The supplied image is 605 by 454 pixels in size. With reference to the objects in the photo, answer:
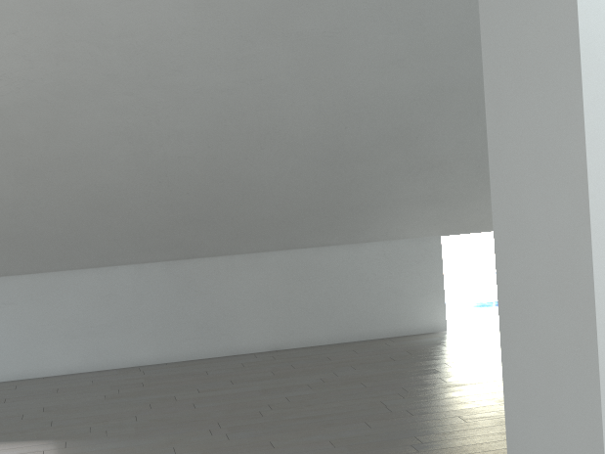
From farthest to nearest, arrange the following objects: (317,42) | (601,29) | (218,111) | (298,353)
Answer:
1. (298,353)
2. (218,111)
3. (317,42)
4. (601,29)

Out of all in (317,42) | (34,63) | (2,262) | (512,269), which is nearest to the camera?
(512,269)

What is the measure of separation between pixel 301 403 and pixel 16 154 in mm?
2700

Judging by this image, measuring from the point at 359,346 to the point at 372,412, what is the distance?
1.96m

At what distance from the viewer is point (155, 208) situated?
694cm

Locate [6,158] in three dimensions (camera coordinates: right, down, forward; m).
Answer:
(-2.10, -0.48, 6.02)

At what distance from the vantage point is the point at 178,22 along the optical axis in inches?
207

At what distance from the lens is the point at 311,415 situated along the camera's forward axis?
6.01 m

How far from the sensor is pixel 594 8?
9.52 feet

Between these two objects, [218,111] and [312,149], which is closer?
[218,111]

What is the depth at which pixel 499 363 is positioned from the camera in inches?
279

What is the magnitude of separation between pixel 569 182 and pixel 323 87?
3241mm

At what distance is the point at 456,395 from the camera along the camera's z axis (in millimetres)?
6278

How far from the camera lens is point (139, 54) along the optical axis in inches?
213

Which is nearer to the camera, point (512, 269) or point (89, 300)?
point (512, 269)

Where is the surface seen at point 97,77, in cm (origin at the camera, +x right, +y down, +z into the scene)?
(-133, -97, 551)

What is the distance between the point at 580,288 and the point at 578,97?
0.65m

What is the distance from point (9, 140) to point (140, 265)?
2.10m

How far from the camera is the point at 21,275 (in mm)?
7385

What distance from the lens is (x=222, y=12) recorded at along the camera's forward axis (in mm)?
5259

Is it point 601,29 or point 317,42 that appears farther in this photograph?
point 317,42

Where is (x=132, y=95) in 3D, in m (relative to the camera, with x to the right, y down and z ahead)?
(-1.14, -0.88, 5.73)

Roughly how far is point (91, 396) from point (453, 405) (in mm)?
2771
